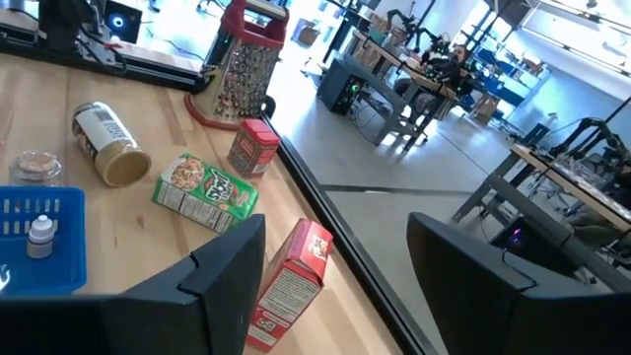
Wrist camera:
I need to move sideways to line up with the red carton located at <291, 286>, and the move is 0.031 metres left.
To line the gripper up with the red carton located at <291, 286> in its own frame, it must move 0.138 metres down.
